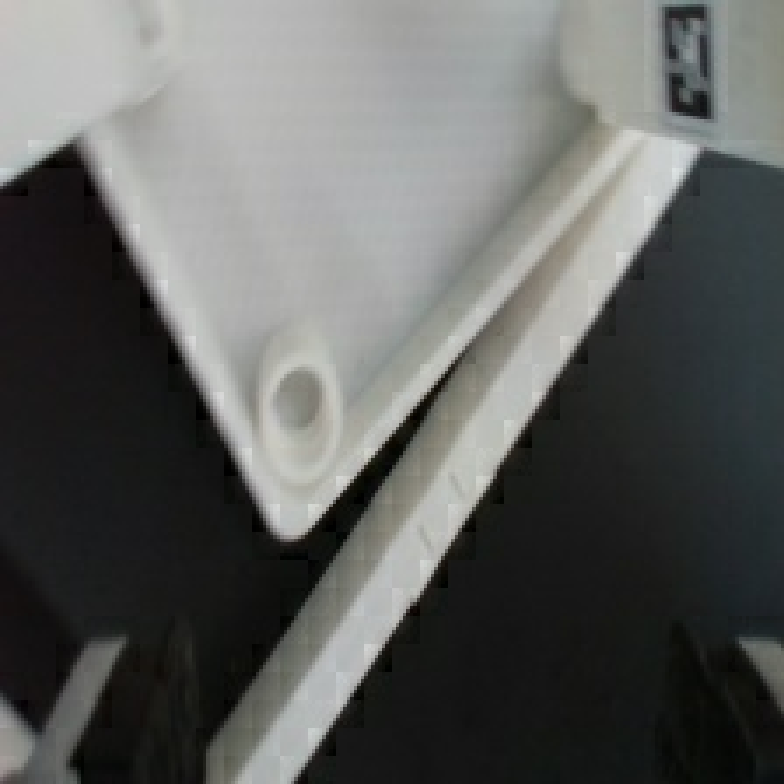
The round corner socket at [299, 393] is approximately 3 centimetres in width.
